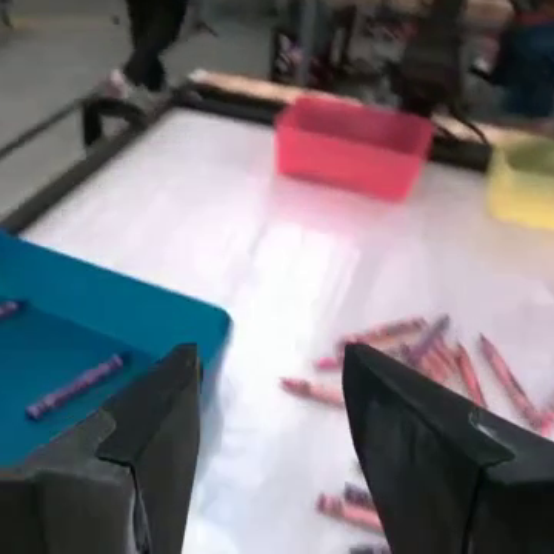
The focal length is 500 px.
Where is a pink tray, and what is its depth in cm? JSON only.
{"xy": [353, 146], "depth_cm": 64.8}
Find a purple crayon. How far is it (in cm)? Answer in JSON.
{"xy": [103, 370], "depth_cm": 39.6}
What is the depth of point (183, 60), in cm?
337.5
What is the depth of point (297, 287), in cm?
51.7
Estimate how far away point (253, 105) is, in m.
0.865
